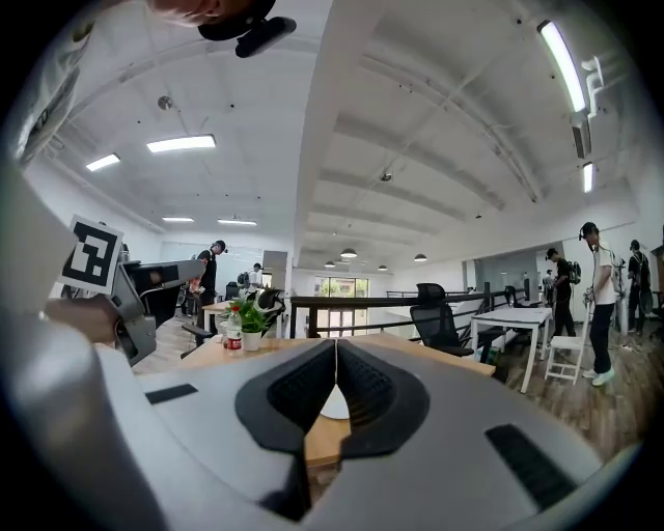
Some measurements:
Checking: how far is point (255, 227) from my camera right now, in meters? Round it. roughly 5.37m
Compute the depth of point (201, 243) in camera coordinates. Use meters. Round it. roughly 4.78m
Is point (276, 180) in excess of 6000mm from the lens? no
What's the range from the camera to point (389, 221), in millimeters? roughly 5452mm
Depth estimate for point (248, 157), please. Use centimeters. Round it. roughly 276cm
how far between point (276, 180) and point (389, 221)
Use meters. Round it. roughly 3.98m
